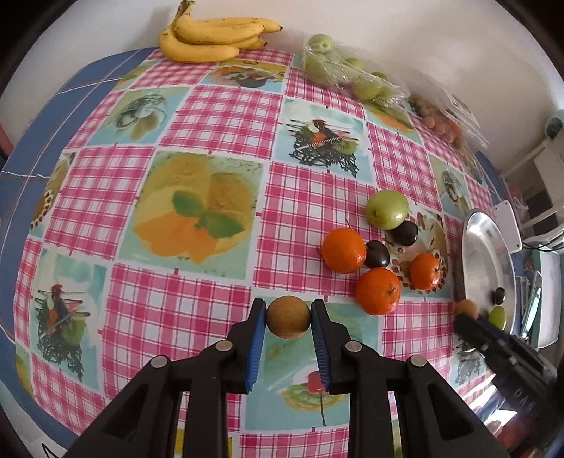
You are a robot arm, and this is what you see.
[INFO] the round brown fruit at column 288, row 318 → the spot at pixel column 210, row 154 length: 0.17 meters
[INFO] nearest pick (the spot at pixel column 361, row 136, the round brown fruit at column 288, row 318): the round brown fruit at column 288, row 318
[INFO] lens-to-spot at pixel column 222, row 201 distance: 0.18 meters
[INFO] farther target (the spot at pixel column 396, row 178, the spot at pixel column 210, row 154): the spot at pixel column 396, row 178
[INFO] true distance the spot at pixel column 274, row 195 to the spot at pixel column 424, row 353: 0.23 meters
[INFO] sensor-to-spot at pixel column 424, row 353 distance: 0.18 meters
